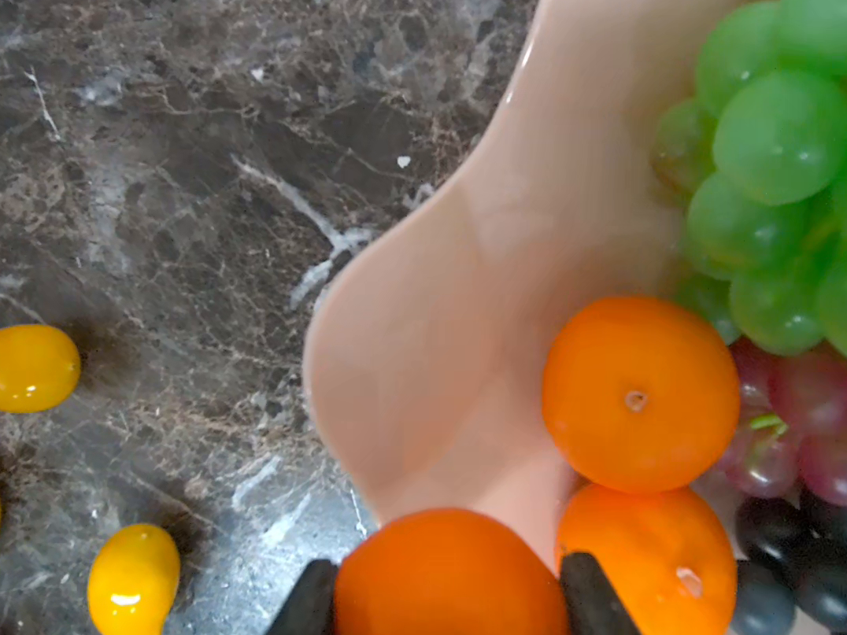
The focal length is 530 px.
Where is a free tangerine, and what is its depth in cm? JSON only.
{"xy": [640, 375], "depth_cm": 11.3}
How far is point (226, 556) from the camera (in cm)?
18.1
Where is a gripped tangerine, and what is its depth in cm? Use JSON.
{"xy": [451, 618], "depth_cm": 7.6}
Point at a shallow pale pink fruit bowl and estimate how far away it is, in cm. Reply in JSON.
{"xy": [545, 231], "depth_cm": 12.5}
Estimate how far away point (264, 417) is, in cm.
17.7
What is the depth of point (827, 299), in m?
0.087
